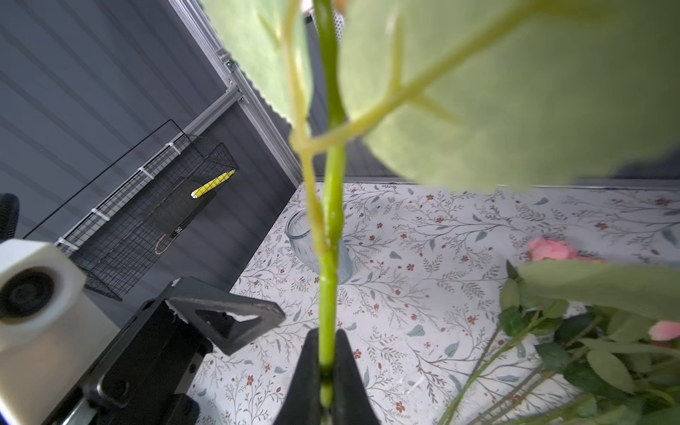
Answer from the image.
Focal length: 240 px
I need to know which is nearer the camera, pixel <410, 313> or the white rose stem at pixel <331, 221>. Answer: white rose stem at pixel <331, 221>
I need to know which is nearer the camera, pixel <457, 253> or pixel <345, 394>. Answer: pixel <345, 394>
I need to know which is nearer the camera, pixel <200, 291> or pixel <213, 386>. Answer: pixel <200, 291>
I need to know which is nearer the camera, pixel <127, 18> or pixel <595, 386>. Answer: pixel <595, 386>
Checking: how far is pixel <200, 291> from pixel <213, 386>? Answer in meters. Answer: 0.557
